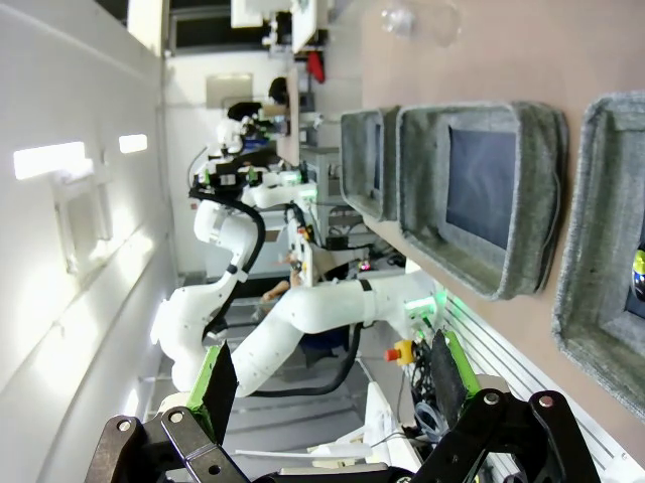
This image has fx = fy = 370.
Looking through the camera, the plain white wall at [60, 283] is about 214 centimeters away.
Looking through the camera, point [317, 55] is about 463 centimeters away.
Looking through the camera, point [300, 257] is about 270 centimeters away.
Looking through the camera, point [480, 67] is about 46 centimeters away.
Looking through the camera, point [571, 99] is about 31 centimeters away.
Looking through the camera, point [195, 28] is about 501 centimeters away.
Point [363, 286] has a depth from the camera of 94 centimeters.
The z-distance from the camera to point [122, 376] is 296 centimeters.
